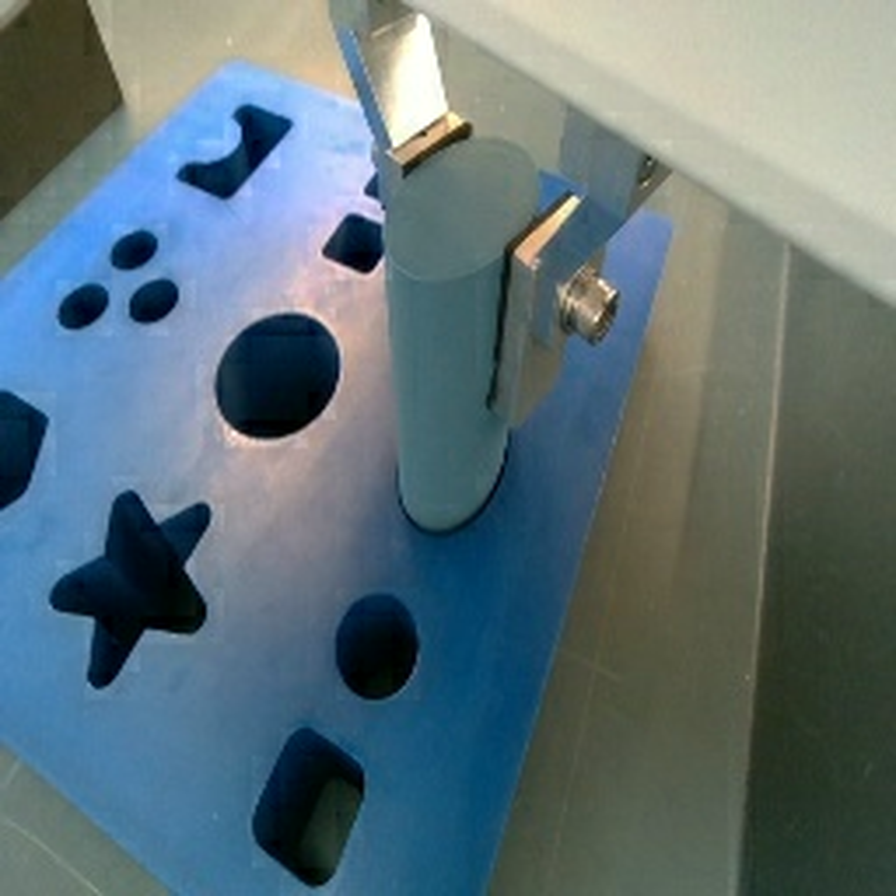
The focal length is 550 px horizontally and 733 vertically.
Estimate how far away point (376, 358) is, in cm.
19.2
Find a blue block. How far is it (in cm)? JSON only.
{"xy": [176, 761], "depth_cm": 13.5}
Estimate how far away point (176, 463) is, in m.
0.173
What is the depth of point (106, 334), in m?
0.197
